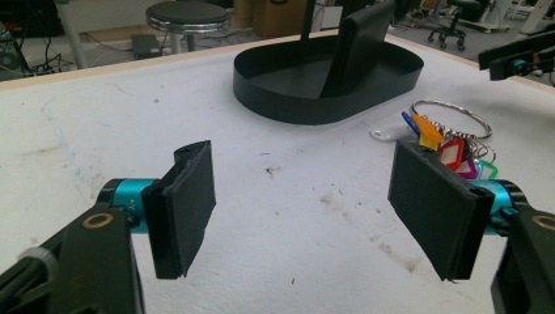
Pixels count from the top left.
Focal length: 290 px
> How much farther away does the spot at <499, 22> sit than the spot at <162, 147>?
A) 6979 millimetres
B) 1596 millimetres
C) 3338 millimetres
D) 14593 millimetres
C
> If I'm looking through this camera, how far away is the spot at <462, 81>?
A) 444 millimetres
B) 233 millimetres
A
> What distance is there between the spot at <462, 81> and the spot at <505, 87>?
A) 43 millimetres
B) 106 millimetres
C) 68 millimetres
C
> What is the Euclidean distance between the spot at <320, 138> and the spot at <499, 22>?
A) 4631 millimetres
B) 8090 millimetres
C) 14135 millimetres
A
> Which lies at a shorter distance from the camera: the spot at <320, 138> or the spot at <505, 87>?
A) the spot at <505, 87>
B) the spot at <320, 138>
B
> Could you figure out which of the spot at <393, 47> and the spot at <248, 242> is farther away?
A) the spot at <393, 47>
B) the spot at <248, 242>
A
